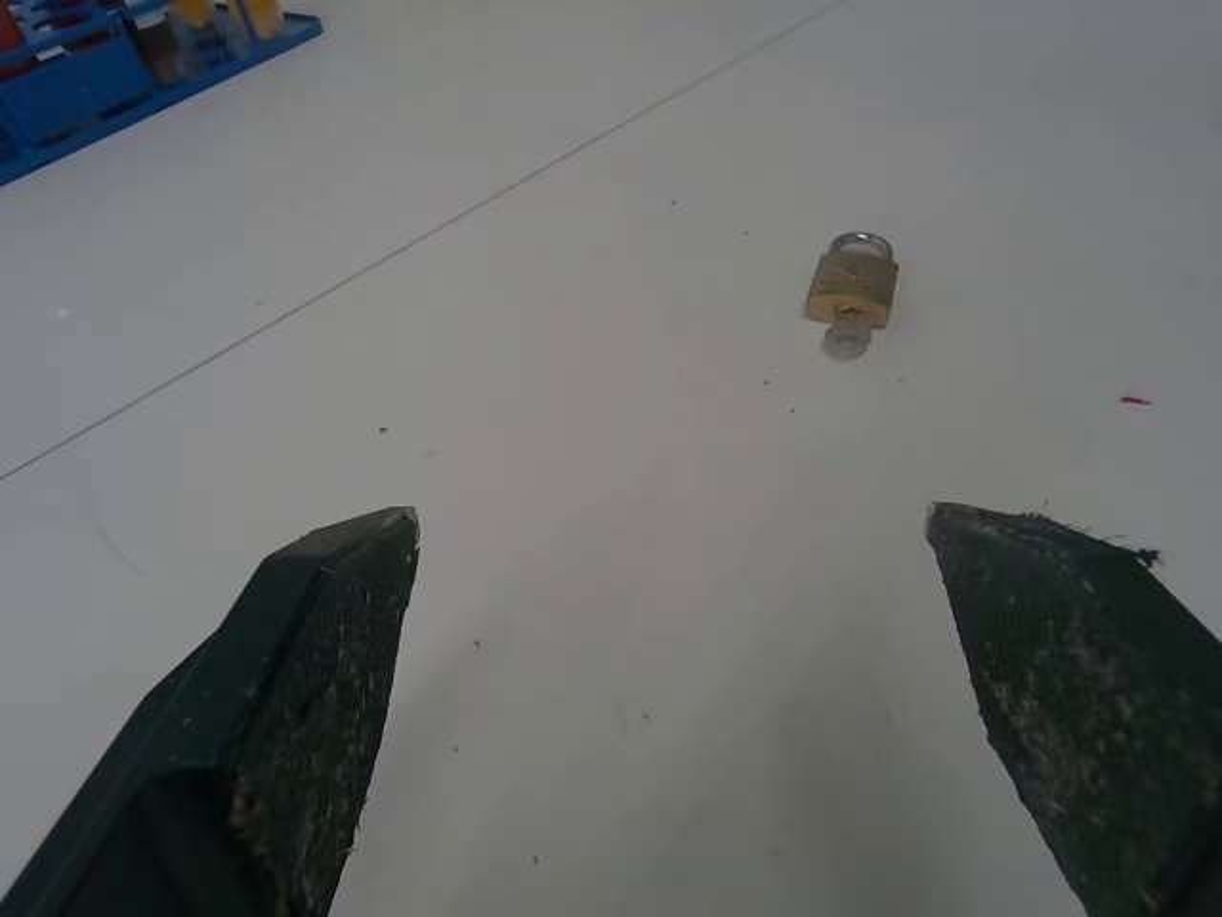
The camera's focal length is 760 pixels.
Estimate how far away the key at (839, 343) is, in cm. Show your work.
True span ~ 1.3 cm
Edges: (821, 341), (867, 346)
Apparent span = sqrt((867 - 821)**2 + (346 - 341)**2) = 46 px
Depth = focal length * true span / apparent span = 760 * 1.3 / 46 = 21.5 cm
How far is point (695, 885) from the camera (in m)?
0.122
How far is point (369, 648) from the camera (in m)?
0.084
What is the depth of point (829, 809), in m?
0.123
